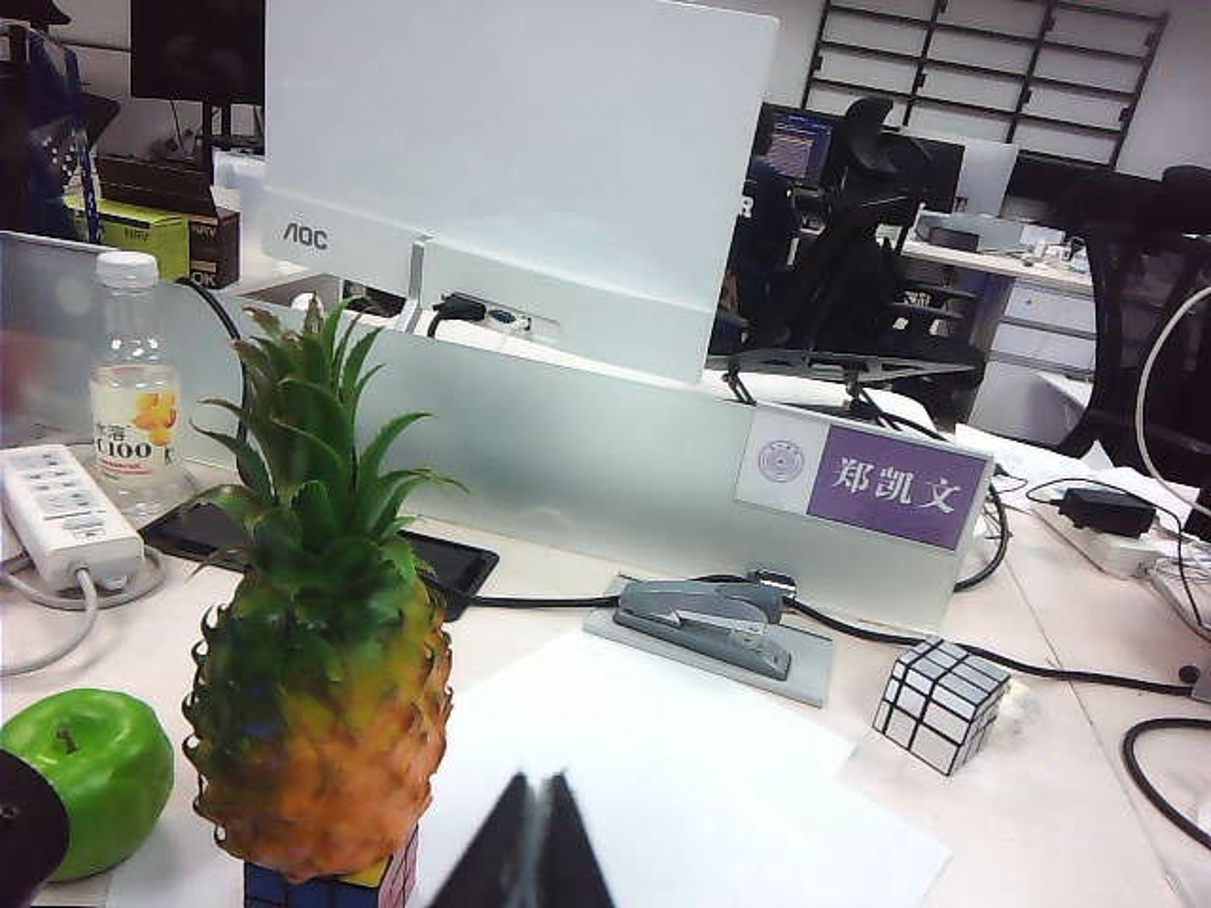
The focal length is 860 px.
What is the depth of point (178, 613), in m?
0.590
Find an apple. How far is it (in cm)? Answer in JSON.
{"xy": [99, 746], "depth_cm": 38.4}
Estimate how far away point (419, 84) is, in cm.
83.6
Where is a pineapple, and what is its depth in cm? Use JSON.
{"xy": [316, 708], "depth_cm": 30.7}
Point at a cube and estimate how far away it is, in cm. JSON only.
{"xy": [943, 691], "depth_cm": 55.4}
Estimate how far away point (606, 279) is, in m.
0.817
